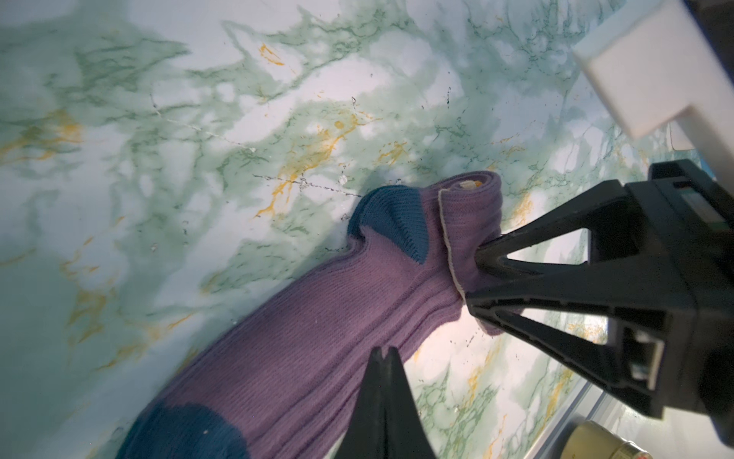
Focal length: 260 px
The spot at pixel <203, 101> has a depth from the camera of 4.6 inches.
Along the camera's viewing axis, the spot at pixel <597, 299> is 3.6 inches out.
The distance between the camera and the spot at pixel <78, 36> comes out to 3.9 inches.
